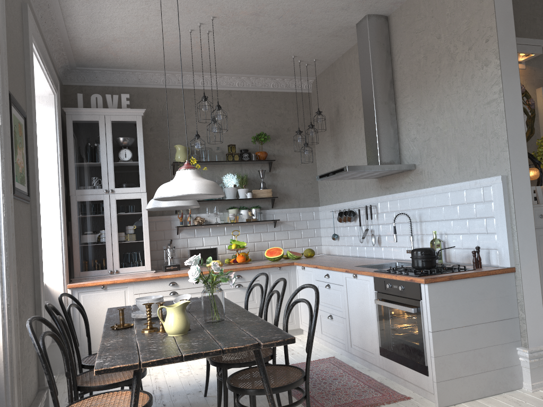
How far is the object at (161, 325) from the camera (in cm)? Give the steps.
Edges: (160, 301), (161, 332)
Actual size: about 17.0 cm
Apparent size = sqrt((161 - 160)^2 + (332 - 301)^2) = 31 px
Focal length: about 470 px
Depth = focal length * actual size / apparent size = 470 * 17.0 / 31 = 257.7 cm
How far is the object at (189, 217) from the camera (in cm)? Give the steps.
Edges: (189, 209), (189, 225)
Actual size: about 21.0 cm
Apparent size = 225 - 209 = 16 px
Depth = focal length * actual size / apparent size = 470 * 21.0 / 16 = 616.9 cm
